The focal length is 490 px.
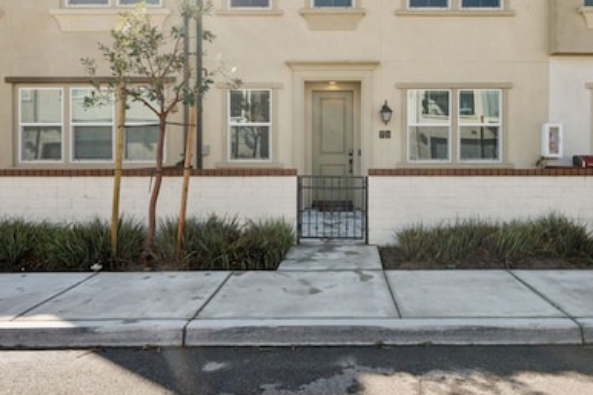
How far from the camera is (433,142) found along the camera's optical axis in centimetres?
1076

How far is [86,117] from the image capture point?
36.8 feet

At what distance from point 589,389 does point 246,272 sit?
4.23 metres

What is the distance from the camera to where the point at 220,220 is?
807cm

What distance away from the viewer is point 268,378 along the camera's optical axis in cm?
398

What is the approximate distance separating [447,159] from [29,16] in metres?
9.70

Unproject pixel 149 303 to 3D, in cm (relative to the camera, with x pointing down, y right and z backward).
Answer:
(112, -156, -556)

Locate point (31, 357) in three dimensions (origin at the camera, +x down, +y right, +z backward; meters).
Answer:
(1.37, -2.28, -4.59)

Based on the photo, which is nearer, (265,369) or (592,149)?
(265,369)

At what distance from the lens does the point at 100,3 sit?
10.9m

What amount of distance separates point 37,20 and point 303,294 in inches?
363

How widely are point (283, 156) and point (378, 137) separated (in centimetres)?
214

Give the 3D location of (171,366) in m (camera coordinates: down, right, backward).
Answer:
(1.38, -1.02, -4.28)

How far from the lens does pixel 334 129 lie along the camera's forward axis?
11313 mm

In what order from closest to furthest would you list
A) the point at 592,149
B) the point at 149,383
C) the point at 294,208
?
the point at 149,383 → the point at 294,208 → the point at 592,149

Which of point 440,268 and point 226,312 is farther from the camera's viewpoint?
point 440,268

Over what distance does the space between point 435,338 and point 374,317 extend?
0.63 meters

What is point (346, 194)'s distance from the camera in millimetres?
11095

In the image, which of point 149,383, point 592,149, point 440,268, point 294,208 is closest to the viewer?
point 149,383

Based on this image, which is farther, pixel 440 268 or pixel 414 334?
pixel 440 268

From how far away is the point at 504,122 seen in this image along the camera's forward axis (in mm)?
10521

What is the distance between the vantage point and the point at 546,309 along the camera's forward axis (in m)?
4.99

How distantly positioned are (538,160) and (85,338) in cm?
935
